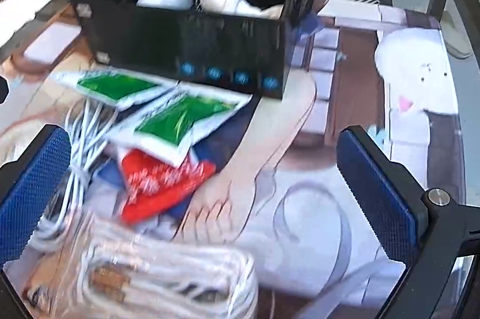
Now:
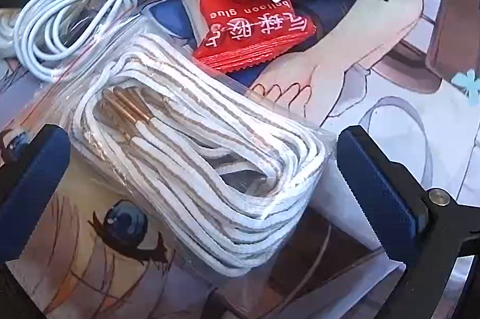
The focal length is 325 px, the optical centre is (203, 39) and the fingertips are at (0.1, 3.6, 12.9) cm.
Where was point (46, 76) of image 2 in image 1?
[42, 246]
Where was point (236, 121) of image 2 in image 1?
[186, 263]
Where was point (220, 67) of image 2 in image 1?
[156, 210]
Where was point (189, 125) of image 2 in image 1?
[155, 276]
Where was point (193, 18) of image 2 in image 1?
[125, 178]
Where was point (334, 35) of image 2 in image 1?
[241, 150]
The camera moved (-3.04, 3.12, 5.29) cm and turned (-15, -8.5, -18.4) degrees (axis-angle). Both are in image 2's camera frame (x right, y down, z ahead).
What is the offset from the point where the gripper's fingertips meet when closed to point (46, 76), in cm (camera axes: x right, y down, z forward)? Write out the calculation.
Same point in image 1: (42, 246)
Lens distortion: too large to triangulate
Depth ≈ 13.8 cm
Right of the camera ≈ -7.3 cm
Down from the camera ≈ 1.7 cm
From the fingertips = (right, down, depth) − fingertips = (-7.3, 1.7, 13.8) − (0.1, 3.6, 12.9) = (-7.4, -1.9, 0.9) cm
If I closed now, would that point be between the fingertips? no
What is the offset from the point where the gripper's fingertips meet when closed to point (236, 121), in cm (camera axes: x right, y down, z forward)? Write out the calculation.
Same point in image 1: (186, 263)
Lens distortion: too large to triangulate
Depth ≈ 11.1 cm
Right of the camera = (x − centre x) × depth / focal length = (236 − 203) × 11.1 / 325 = 1.1 cm
Down from the camera = (y − centre y) × depth / focal length = (121 − 39) × 11.1 / 325 = 2.8 cm
From the fingertips = (right, down, depth) − fingertips = (1.1, 2.8, 11.1) − (0.1, 3.6, 12.9) = (1.0, -0.8, -1.8) cm
If I closed now, would that point be between the fingertips? maybe
